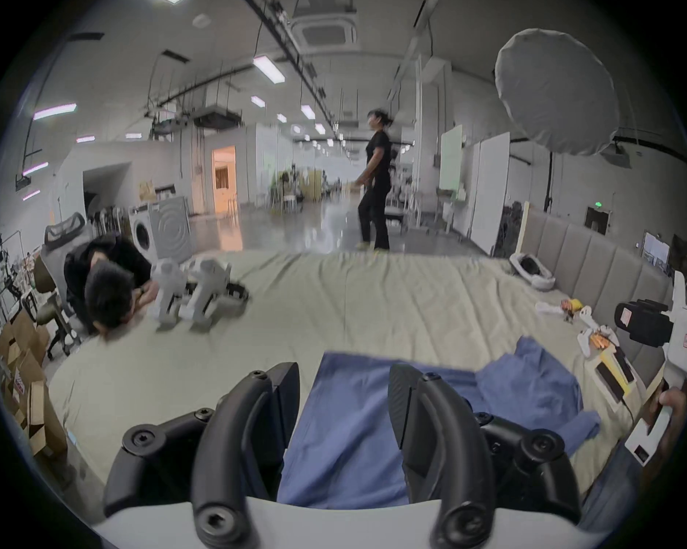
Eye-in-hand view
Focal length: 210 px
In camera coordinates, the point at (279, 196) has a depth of 589cm.
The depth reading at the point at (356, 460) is 23cm.
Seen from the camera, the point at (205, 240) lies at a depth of 338cm.
